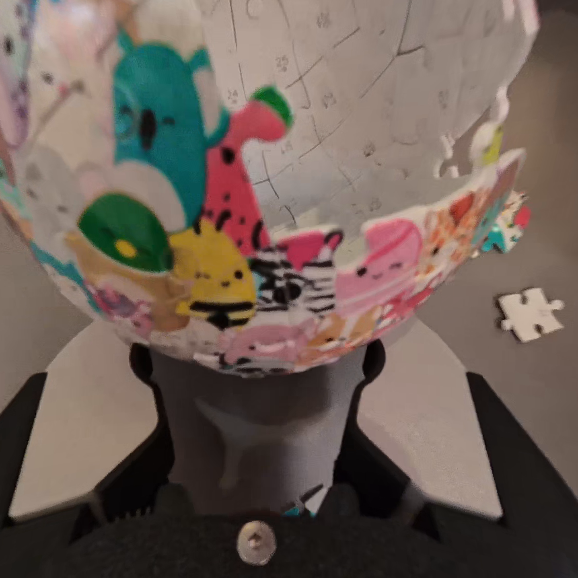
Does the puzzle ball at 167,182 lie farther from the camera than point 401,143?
no
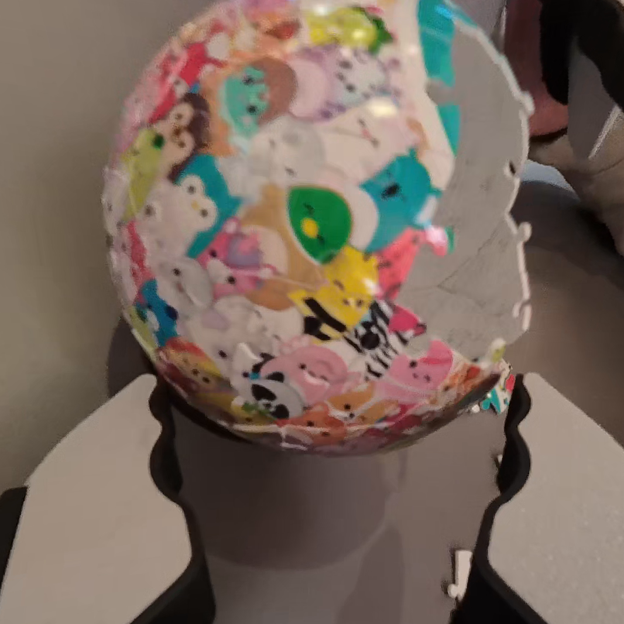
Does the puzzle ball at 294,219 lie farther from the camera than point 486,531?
yes
